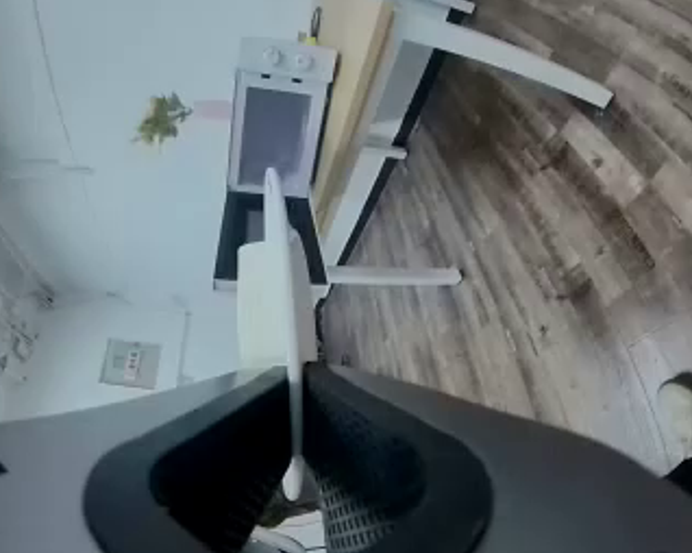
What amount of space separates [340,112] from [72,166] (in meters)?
2.068

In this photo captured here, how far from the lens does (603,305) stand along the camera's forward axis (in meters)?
0.819

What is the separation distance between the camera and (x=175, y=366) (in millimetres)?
3017

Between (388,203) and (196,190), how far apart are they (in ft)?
4.153

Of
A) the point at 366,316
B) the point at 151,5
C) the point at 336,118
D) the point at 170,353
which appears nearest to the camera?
the point at 336,118

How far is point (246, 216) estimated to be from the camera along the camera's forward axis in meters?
0.788

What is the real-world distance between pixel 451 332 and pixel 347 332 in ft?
4.330

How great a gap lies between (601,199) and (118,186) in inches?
98.97

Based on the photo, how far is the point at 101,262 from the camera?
8.367ft

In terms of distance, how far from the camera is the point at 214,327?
336.2 cm

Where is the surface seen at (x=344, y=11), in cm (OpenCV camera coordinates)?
(1.5, -63.4, 63.8)

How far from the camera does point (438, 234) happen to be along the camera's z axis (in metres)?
1.561

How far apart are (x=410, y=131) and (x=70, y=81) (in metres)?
1.953

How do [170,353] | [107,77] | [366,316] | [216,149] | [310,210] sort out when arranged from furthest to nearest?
[170,353]
[366,316]
[216,149]
[107,77]
[310,210]

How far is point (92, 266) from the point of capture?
259.5 centimetres

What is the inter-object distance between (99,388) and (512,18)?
402.4cm

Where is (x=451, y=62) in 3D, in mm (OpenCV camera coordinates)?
(548, -1012, 1366)

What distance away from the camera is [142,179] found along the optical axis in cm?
183.4

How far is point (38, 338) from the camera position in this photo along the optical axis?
262.8 cm

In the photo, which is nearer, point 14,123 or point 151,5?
point 151,5

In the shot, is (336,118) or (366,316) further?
(366,316)

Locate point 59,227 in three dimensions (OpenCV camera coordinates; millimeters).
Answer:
(-2337, -299, 2101)

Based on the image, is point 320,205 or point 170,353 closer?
point 320,205
